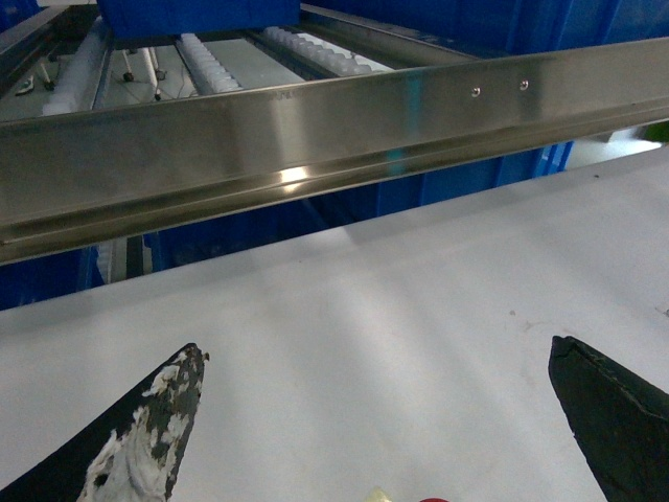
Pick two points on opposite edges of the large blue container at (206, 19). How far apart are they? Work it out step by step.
Actual size: about 31.7 cm
Edge pixels: (105, 19), (297, 19)
Size in pixels = 297 - 105 = 192 px
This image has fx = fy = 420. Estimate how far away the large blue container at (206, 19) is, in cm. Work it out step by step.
Depth = focal length * actual size / size in pixels = 420 * 31.7 / 192 = 69.3 cm
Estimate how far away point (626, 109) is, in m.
0.496
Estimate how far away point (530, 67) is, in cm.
39.1
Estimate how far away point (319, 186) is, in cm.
37.5
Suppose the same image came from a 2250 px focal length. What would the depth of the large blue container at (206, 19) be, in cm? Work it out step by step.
Depth = focal length * actual size / size in pixels = 2250 * 31.7 / 192 = 371.5 cm
